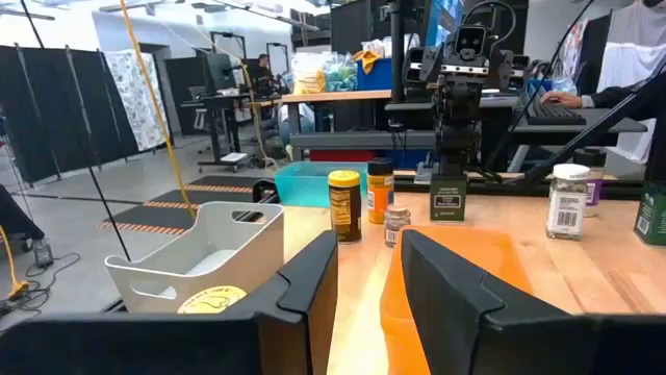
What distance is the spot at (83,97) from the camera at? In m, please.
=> about 4.563 m
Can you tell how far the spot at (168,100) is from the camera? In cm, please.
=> about 576.5 cm
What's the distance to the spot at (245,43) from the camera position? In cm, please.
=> about 505.8 cm
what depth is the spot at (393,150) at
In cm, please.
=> about 236.8 cm
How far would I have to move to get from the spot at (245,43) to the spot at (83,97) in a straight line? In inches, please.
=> about 92.1 in
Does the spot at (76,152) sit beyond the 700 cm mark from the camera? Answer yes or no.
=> no
